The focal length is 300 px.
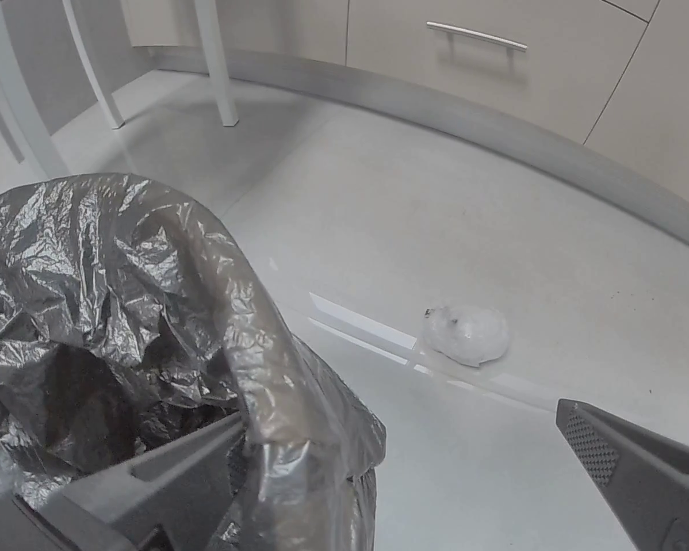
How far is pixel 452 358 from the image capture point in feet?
0.944

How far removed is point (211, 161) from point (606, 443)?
0.609 meters

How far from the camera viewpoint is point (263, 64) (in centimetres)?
64.4

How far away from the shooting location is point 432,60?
0.403 m

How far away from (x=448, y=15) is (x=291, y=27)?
31.0 centimetres

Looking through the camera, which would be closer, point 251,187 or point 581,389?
point 581,389

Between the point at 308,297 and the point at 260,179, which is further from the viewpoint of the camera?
the point at 260,179

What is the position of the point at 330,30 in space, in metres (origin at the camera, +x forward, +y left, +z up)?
(0.445, 0.045, 0.438)

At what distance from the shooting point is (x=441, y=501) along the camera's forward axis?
233mm

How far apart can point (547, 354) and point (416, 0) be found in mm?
542

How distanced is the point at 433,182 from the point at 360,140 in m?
0.172

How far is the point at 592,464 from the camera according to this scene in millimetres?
59

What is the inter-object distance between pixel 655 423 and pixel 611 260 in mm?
271

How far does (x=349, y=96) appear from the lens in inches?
23.82

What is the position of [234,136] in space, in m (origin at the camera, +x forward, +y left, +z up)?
(0.557, 0.227, 0.270)

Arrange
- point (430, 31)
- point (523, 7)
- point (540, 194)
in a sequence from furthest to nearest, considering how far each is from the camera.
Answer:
1. point (540, 194)
2. point (430, 31)
3. point (523, 7)

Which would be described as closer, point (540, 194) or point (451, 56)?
point (451, 56)

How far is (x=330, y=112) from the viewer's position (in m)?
0.601

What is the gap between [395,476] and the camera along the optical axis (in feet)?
0.821

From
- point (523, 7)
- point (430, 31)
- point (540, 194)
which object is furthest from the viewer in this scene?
point (540, 194)

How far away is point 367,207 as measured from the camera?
439 mm

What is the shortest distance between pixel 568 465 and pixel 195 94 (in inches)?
40.58

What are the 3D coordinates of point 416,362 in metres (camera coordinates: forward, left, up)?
(0.311, -0.076, -0.095)
